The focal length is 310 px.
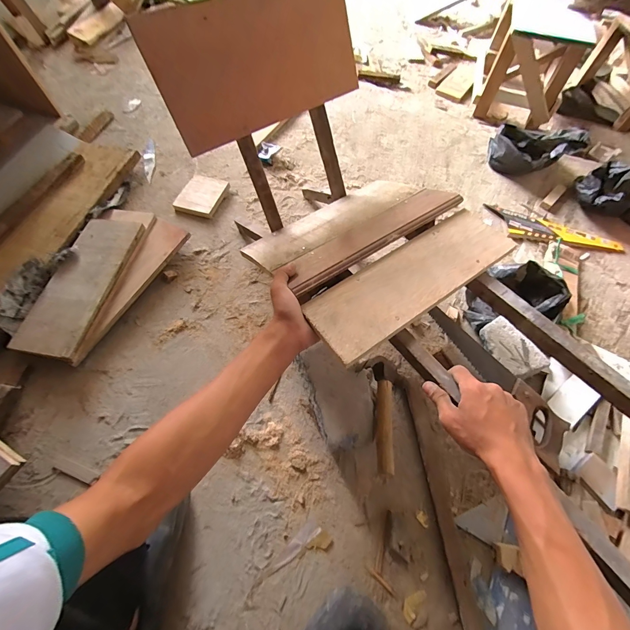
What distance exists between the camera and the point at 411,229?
1.700ft

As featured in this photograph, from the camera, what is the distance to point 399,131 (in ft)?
3.388

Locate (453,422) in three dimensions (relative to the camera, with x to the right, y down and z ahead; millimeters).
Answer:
(161, 124, 362)

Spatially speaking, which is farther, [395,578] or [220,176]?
[220,176]

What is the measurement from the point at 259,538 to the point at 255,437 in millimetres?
164

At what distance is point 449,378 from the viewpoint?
412 mm

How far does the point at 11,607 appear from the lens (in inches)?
7.27

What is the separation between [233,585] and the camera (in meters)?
0.513

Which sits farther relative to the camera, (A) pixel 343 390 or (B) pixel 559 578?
(A) pixel 343 390

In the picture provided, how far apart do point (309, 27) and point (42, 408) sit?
861 millimetres

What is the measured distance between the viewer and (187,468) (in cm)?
33.1

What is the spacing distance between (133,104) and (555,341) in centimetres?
137.5

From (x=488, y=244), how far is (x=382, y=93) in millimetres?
928

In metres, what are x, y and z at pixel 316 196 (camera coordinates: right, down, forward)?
(0.003, -0.319, 0.841)

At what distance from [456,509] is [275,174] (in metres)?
0.919

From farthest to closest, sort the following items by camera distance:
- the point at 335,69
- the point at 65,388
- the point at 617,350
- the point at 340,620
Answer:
the point at 617,350 → the point at 65,388 → the point at 335,69 → the point at 340,620

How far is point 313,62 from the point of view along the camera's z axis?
0.559 metres

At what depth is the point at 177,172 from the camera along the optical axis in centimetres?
94.1

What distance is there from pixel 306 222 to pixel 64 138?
0.863m

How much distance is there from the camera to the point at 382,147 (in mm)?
997

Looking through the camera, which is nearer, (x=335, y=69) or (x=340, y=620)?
(x=340, y=620)

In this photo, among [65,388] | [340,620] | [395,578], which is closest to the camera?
[340,620]

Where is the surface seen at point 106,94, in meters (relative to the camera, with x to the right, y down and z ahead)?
(-0.712, -0.751, 1.068)
